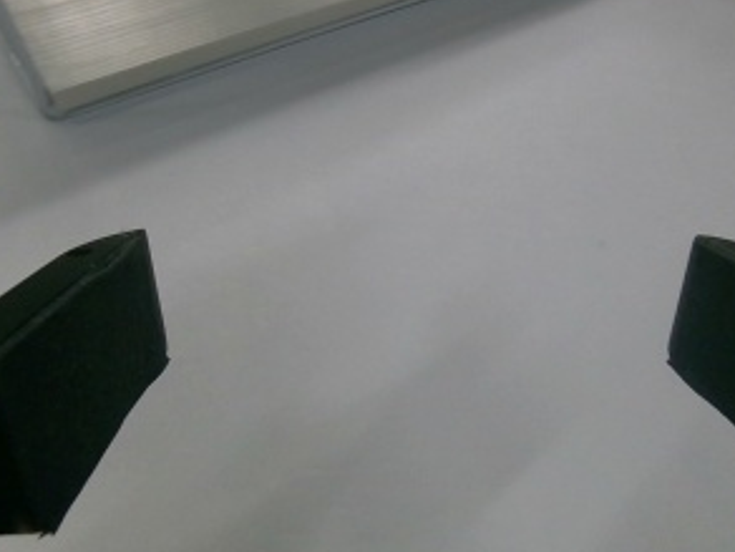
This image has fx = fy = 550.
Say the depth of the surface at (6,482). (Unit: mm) About 59 millimetres from the camera.
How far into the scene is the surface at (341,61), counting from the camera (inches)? 10.6 inches.
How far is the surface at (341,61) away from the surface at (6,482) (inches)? Looks like 9.7 inches.
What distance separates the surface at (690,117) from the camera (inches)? That's 10.2 inches.
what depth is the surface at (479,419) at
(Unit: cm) Somewhere near 16.4 centimetres.
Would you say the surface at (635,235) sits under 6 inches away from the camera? No.
